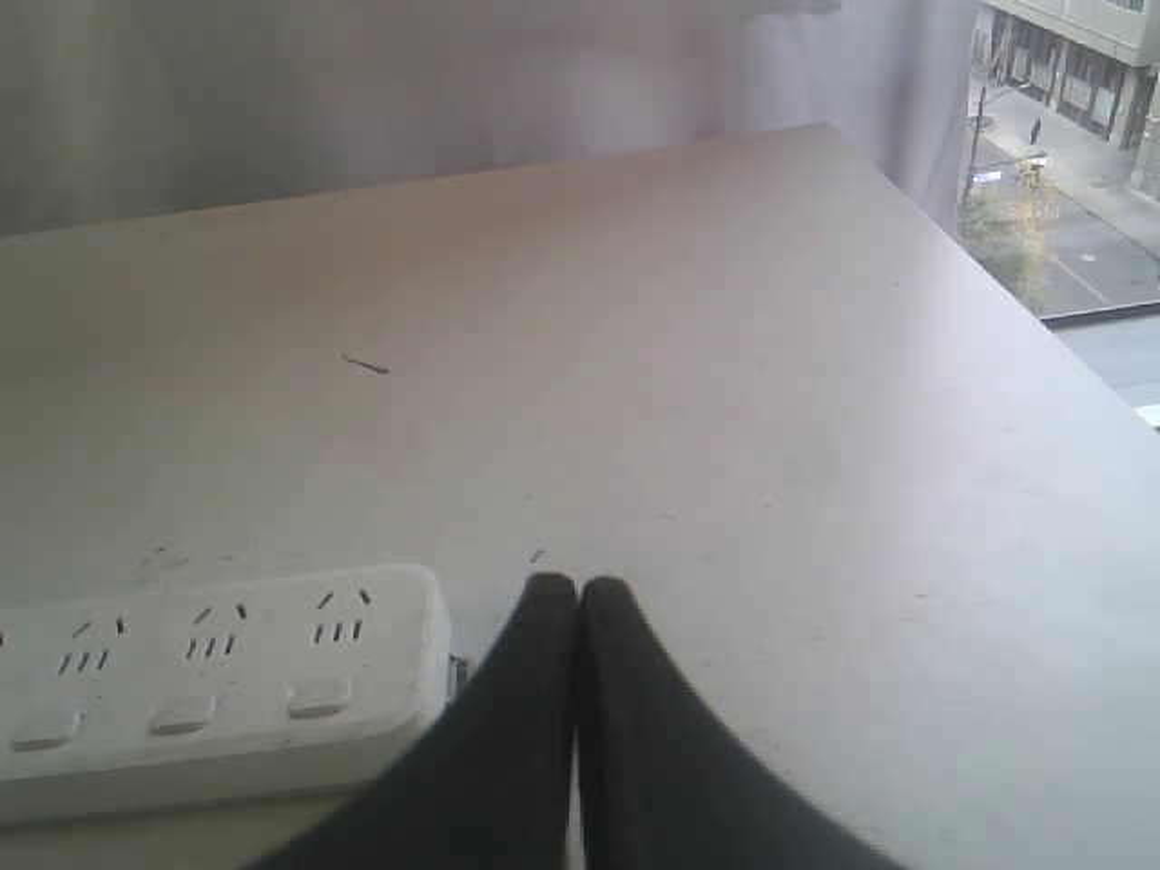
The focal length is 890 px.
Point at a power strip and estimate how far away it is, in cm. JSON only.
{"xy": [214, 693], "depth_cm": 28.2}
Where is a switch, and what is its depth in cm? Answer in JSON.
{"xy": [323, 696], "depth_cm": 27.6}
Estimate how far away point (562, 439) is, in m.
0.422
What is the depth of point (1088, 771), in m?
0.276
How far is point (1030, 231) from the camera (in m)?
2.275
